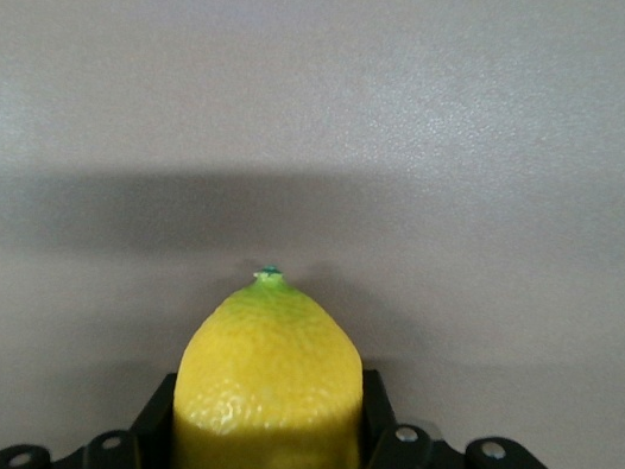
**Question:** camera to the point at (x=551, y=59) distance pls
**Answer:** 0.15 metres, roughly.

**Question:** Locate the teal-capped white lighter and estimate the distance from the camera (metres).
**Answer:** I can't tell, because I don't see any teal-capped white lighter.

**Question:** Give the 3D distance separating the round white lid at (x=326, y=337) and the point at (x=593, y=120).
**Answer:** I can't spot any round white lid.

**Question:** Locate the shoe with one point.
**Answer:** This image doesn't seem to have a shoe in it.

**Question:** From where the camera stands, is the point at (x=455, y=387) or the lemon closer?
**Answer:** Looks like the lemon.

